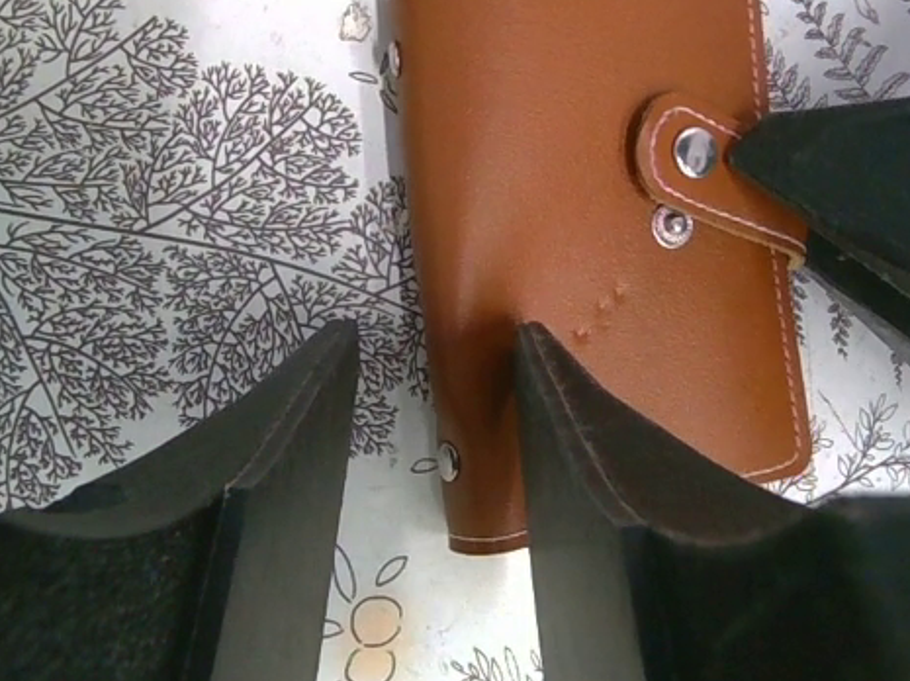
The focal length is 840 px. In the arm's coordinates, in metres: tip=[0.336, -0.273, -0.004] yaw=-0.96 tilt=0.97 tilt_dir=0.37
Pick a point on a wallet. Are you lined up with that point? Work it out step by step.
Wallet: at (578, 53)
Where the gripper would land if it went straight down: (432, 339)
Gap right in the image ≈ 0.026 m
Gap up in the image ≈ 0.053 m
Image right, in the arm's axes = (cos(yaw), sin(yaw)) = (cos(-0.96), sin(-0.96)) = (0.574, -0.819)
Image up, in the arm's axes = (-sin(yaw), cos(yaw)) = (0.819, 0.574)
Move = gap right × image right + gap up × image up = 0.026 × (0.574, -0.819) + 0.053 × (0.819, 0.574) = (0.058, 0.009) m
New position = tip + move = (0.336, -0.273) + (0.058, 0.009) = (0.394, -0.264) m
Length of the move = √(0.058² + 0.009²) = 0.059 m
Lined up (within 0.02 m)? 0.059 ≥ 0.02, so no
